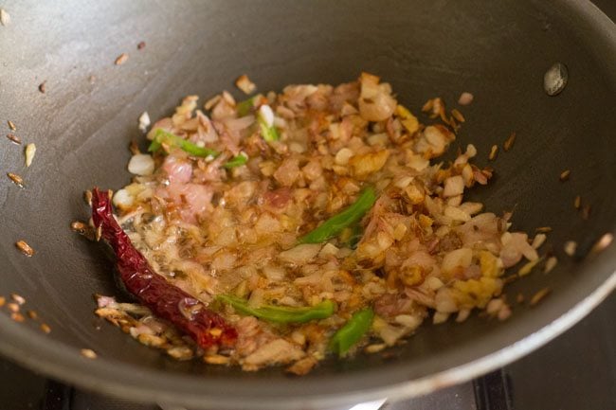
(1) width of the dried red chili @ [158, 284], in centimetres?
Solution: 1.0 centimetres
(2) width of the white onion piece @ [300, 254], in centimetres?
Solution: 0.6 centimetres
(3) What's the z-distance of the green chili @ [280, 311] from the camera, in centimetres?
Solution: 31.3 centimetres
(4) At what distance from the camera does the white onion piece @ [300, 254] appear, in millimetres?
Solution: 332 millimetres
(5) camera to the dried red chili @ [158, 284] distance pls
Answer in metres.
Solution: 0.317 metres
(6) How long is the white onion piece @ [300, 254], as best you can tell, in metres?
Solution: 0.014 metres
